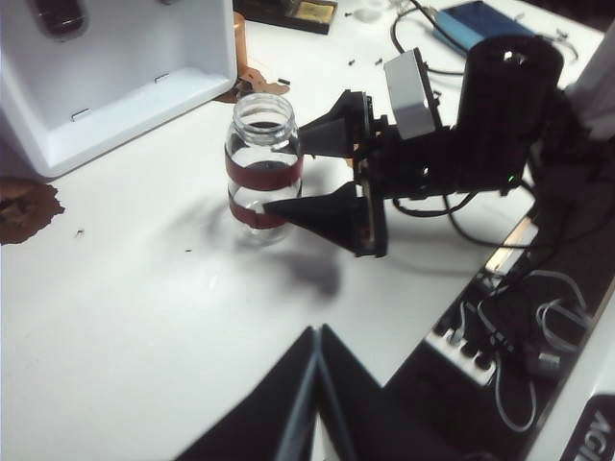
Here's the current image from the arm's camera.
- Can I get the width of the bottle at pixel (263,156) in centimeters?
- 5.9 centimetres
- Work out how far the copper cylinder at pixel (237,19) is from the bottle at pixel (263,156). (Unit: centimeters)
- 29.1 centimetres
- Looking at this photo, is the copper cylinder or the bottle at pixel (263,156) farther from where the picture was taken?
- the copper cylinder
